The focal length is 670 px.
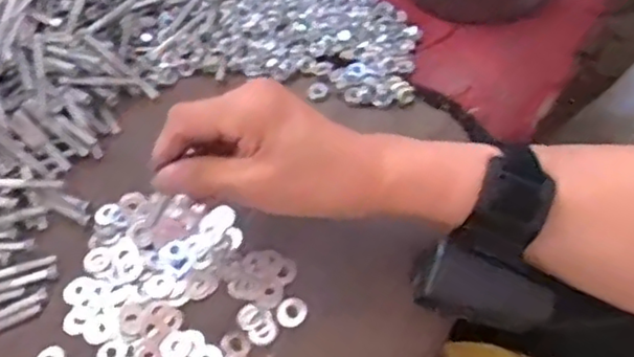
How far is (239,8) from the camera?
1.700 feet

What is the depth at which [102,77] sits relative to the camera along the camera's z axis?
48.3 cm

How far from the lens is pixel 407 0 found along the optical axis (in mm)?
552

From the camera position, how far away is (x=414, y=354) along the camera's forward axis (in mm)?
411

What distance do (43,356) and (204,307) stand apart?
0.10 meters

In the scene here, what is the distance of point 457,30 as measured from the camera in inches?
21.26

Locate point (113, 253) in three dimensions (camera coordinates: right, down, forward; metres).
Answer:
(-0.132, 0.048, 0.428)

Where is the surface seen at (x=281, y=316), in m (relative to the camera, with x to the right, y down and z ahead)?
(-0.023, 0.082, 0.413)

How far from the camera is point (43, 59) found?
45.6cm

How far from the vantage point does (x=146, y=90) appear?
49.6 cm

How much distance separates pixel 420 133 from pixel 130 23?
0.751ft

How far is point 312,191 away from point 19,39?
0.26 meters

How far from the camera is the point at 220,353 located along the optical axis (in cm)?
39.8

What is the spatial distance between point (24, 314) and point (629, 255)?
345 millimetres

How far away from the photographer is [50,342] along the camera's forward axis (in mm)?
398

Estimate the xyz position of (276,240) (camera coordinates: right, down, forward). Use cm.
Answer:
(-2.8, 3.9, 43.6)
